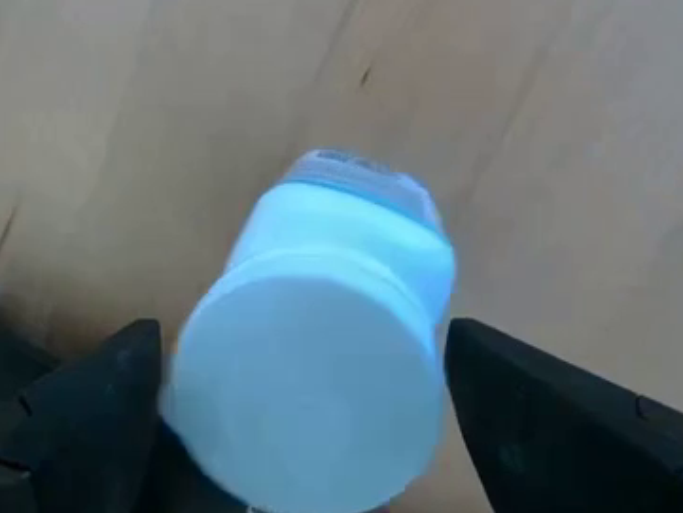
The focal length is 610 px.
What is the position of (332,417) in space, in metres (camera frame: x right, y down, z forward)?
(-0.002, 0.024, 0.091)

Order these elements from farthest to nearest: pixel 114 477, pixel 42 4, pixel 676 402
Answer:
pixel 676 402 > pixel 42 4 > pixel 114 477

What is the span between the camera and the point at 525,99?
15.5 centimetres

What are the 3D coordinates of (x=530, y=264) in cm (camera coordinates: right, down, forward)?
(4.8, 0.2, 16.7)

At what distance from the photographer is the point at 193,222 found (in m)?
0.17

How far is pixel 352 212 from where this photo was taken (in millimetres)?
105

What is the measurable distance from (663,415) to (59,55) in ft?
0.51

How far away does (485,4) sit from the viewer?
0.15 metres

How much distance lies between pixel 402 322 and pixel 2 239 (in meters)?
0.14

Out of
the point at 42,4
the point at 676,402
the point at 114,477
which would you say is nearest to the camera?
the point at 114,477

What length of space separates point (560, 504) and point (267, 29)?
12.1 centimetres

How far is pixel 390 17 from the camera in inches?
5.92

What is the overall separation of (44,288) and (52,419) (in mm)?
126

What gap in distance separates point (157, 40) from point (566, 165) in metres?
0.11

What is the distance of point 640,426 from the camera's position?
7.4 cm

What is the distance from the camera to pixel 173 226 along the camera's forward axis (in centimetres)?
16.8

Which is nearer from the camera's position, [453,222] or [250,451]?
[250,451]

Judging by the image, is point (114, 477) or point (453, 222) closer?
point (114, 477)

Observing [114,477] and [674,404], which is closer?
[114,477]

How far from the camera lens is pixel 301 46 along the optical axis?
0.15 metres

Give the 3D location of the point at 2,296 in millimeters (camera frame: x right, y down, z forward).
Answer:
(-106, 13, 178)

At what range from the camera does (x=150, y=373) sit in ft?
0.33

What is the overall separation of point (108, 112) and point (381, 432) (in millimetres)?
117
